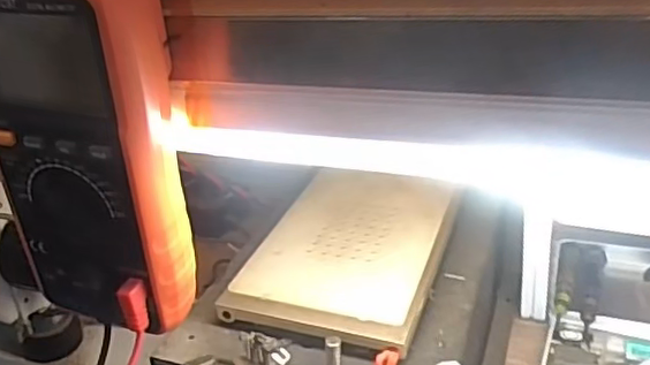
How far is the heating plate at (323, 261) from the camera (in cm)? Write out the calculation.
Opposite edges: (233, 276), (423, 311)
Real size: about 12.7 cm
Size in pixels = sqrt((423 - 233)^2 + (311 - 276)^2) = 193 px
Focal length: about 670 px
Distance = focal length * real size / size in pixels = 670 * 12.7 / 193 = 44.1 cm
